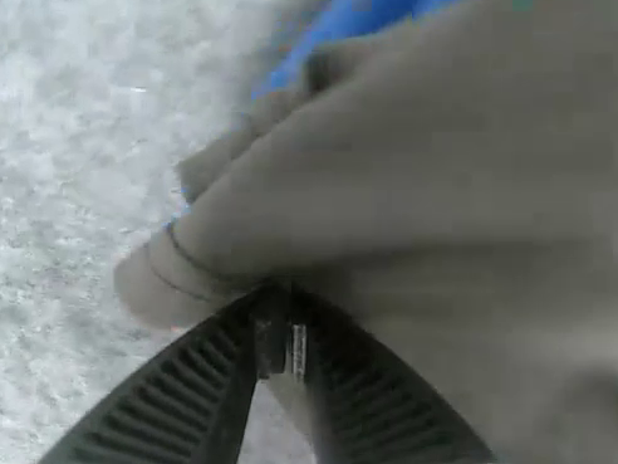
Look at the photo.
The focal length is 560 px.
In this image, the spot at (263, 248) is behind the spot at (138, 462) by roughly 43 mm.
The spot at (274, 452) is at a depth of 203 mm.
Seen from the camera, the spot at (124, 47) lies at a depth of 150 mm.
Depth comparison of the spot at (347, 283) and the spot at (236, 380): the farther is the spot at (347, 283).
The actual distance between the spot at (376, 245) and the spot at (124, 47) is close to 85 mm.
